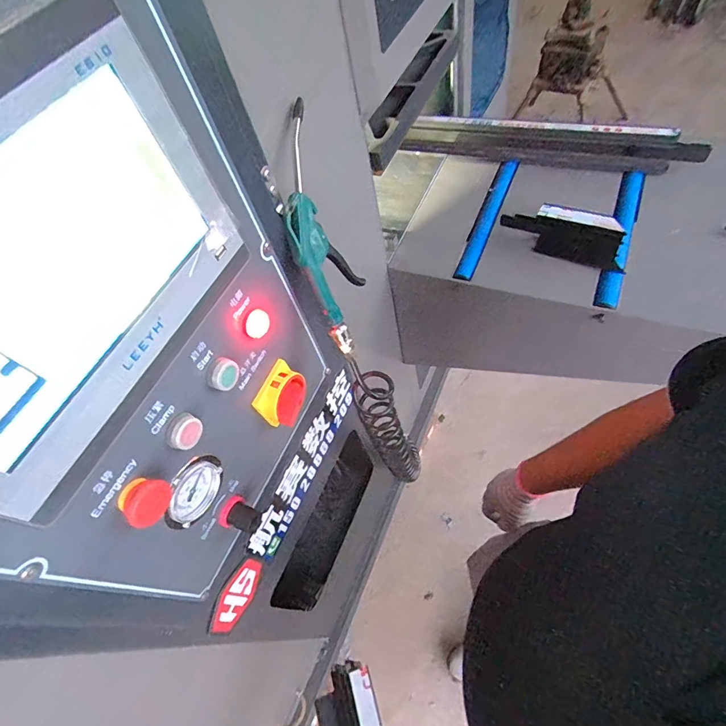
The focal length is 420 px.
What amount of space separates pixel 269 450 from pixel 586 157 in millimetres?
877

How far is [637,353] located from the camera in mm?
769

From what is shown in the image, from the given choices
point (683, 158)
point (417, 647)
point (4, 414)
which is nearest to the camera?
point (4, 414)

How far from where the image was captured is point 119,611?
385 mm

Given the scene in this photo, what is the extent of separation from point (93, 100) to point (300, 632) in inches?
49.37

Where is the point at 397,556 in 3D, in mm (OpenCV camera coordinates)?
(118, 662, 1434)

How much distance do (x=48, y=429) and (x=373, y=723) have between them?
448 millimetres

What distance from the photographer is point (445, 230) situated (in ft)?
2.834

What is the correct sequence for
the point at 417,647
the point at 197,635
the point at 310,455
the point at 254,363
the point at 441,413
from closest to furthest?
the point at 254,363
the point at 197,635
the point at 310,455
the point at 417,647
the point at 441,413

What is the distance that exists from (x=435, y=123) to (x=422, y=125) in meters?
0.031

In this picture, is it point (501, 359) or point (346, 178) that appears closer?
point (346, 178)

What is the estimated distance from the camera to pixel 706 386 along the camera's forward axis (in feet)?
1.101

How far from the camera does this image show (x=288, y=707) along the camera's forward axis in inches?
42.24

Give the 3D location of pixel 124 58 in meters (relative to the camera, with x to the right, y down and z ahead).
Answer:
(-0.142, -0.182, 0.251)

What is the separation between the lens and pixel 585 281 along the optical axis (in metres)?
0.737

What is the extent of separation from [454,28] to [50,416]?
1000 millimetres

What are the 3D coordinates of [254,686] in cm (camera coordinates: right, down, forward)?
(-27.2, 80.8, 104.9)

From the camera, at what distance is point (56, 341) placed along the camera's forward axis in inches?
10.37

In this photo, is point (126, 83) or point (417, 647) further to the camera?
point (417, 647)

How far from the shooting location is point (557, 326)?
796 millimetres

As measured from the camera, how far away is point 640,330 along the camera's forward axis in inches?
27.97

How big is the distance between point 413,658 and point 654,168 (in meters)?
1.454

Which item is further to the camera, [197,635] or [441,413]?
[441,413]
